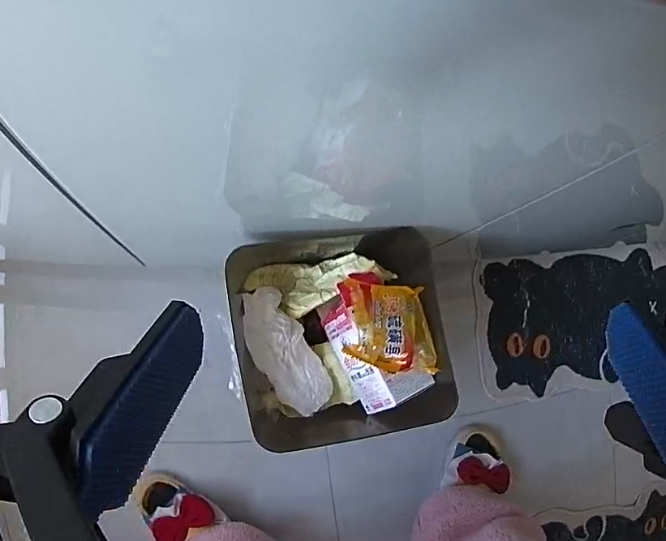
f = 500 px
Query: Depth estimate for the point at (398, 213), please. A rough figure will do.
Result: 42 cm
Query: How much more remote from the camera is the black cat mat at (569, 322) than the small carton at (363, 371)? A rough figure will do.
Result: 42 cm
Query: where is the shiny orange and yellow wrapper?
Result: it's in the bin, lying on top of the pink and white carton.
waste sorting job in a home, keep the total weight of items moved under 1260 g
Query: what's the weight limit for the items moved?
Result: under 1260 g
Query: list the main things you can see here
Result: trash bin, wrappers, carton, cat mats, slippers, gripper jaws
Query: Camera-to-crumpled white plastic bag at (286, 355) range? A rough figure will do.
Result: 50 cm
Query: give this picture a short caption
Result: looking down into a bin of rubbish
Query: Of the orange snack wrapper at (396, 331) and the glossy white cabinet fronts at (164, 46), which one is farther from the camera?
Result: The orange snack wrapper
